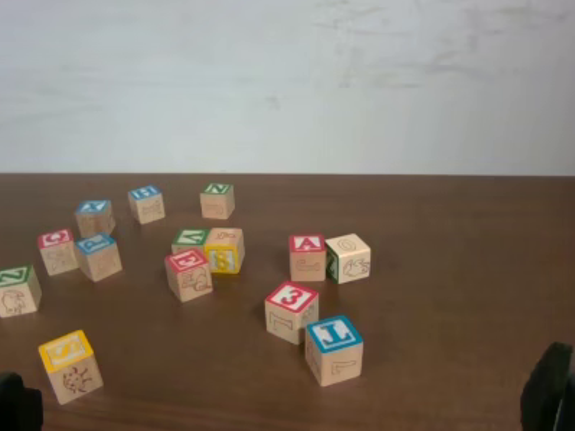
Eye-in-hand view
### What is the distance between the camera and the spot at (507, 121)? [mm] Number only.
578

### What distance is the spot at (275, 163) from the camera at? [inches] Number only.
24.6

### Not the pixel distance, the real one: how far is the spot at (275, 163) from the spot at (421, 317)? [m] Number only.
0.319

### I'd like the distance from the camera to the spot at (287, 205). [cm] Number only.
55.1

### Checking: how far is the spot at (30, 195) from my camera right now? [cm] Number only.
59.5

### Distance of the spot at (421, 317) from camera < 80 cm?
Yes.

